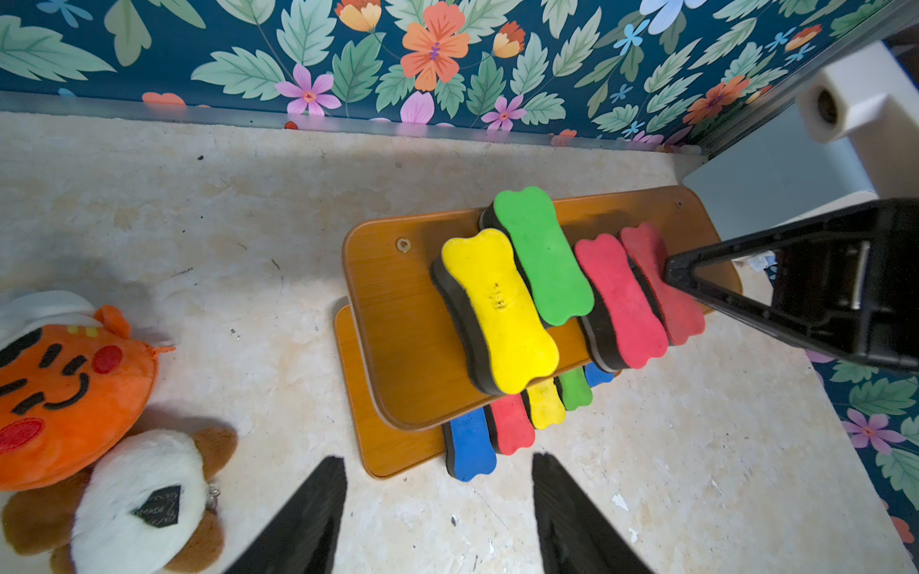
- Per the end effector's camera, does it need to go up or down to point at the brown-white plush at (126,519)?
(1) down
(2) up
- (1) down
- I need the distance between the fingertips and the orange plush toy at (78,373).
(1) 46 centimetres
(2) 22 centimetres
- (2) 22 centimetres
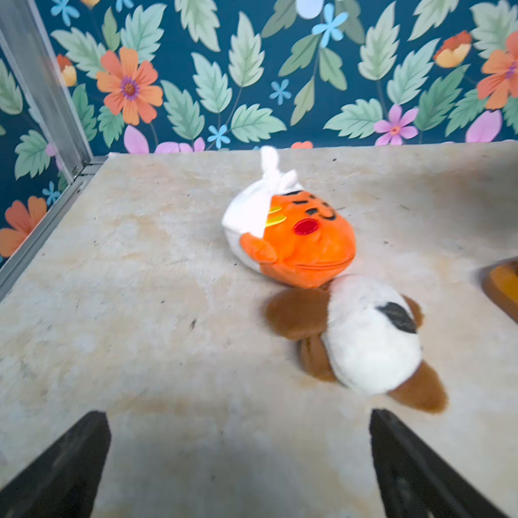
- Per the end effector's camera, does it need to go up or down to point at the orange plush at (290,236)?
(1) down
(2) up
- (2) up
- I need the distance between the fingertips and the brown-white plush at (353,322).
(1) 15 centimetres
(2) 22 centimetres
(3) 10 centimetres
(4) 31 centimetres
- (3) 10 centimetres
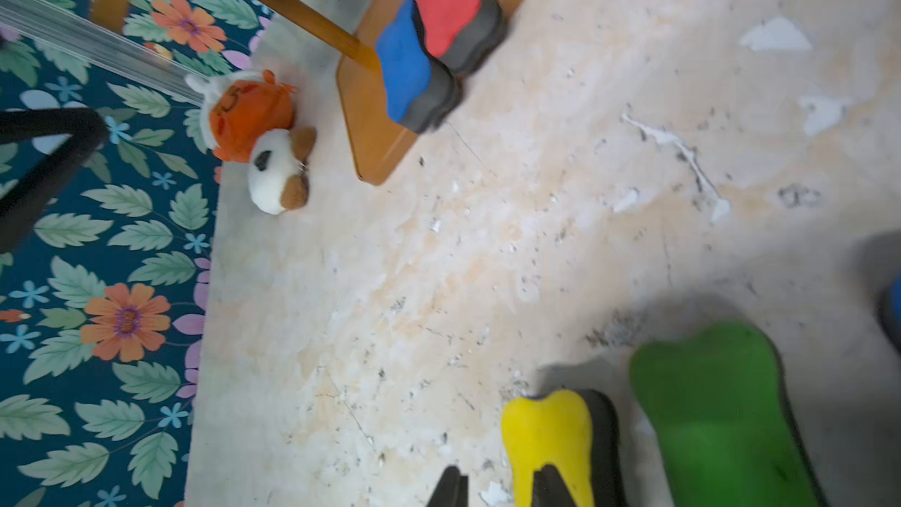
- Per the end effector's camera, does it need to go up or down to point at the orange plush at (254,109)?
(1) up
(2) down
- (1) up
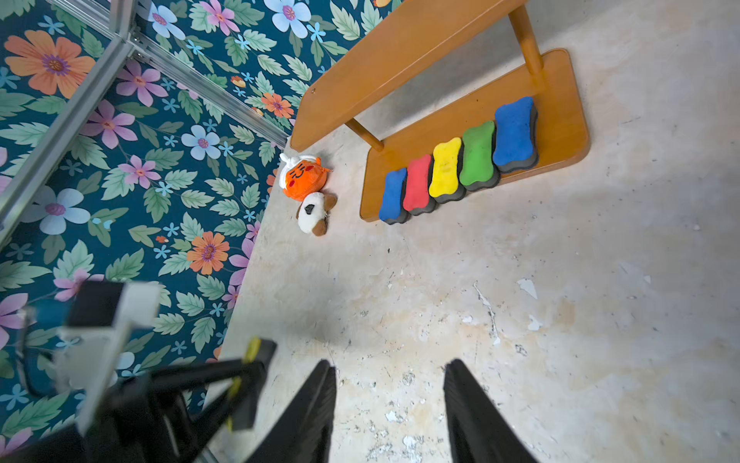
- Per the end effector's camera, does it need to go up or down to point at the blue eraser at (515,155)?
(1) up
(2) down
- (1) up
